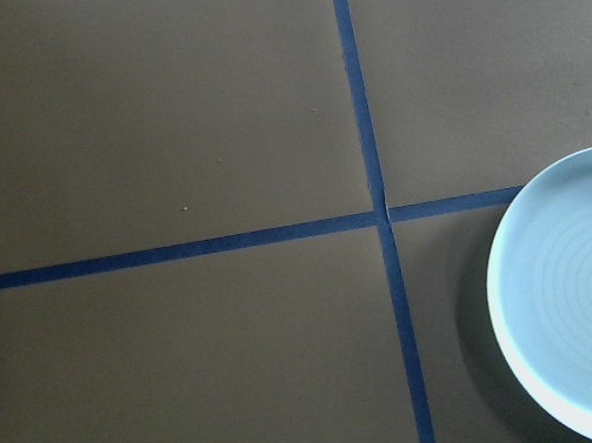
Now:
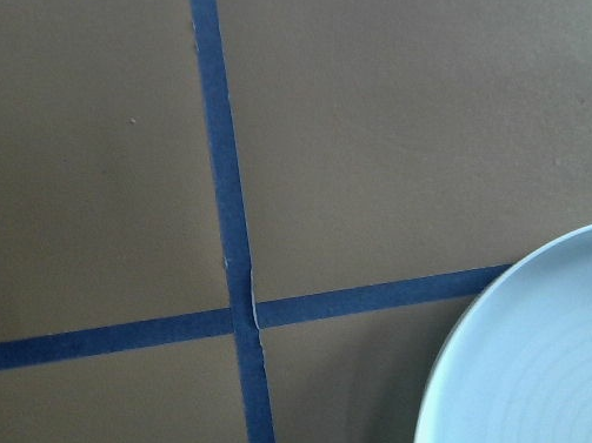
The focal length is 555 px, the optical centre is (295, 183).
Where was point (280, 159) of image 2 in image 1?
[396, 127]
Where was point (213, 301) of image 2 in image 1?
[363, 207]
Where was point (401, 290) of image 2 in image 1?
[473, 199]
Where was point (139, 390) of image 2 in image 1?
[326, 257]
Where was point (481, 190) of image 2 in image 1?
[517, 140]
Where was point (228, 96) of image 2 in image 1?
[365, 94]
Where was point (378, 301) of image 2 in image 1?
[459, 206]
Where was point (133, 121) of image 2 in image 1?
[314, 110]
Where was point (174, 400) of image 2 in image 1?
[346, 263]
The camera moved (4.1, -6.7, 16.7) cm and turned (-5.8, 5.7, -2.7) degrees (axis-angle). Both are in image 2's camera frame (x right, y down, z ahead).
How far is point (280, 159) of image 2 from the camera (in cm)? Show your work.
Match in image 1: (396, 127)
Lens distortion: small
Corrected for the turn = (396, 127) rotated by (5.8, -5.7, 2.7) degrees = (345, 74)
Parallax in y = 74 - 159 = -85 px
Pixels from centre = 74 - 183 = -109 px
Depth = (focal length · move down - pixels from centre · move ahead) / parallax = (555 · (-6.7) - (-109) · 16.7) / (-85) = (-3718.5 - (-1820.3)) / (-85) = -1898.2 / (-85) = 22.3 cm
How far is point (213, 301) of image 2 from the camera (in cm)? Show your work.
Match in image 1: (363, 207)
Lens distortion: small
Corrected for the turn = (363, 207) rotated by (5.8, -5.7, 2.7) degrees = (308, 153)
Parallax in y = 153 - 301 = -148 px
Pixels from centre = 153 - 183 = -30 px
Depth = (focal length · move down - pixels from centre · move ahead) / parallax = (555 · (-6.7) - (-30) · 16.7) / (-148) = (-3718.5 - (-501)) / (-148) = -3217.5 / (-148) = 21.7 cm
